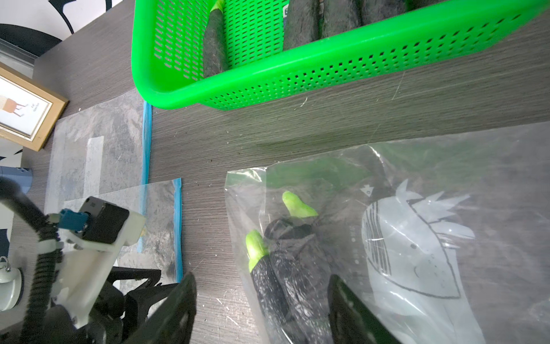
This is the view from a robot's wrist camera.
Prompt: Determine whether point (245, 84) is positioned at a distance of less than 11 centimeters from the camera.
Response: no

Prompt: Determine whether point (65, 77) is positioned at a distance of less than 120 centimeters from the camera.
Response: yes

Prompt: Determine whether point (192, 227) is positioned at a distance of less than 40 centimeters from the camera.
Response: yes

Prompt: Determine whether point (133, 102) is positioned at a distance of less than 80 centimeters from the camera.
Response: yes

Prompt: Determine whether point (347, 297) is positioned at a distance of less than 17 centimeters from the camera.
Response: yes

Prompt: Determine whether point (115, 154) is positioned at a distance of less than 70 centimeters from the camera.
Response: yes

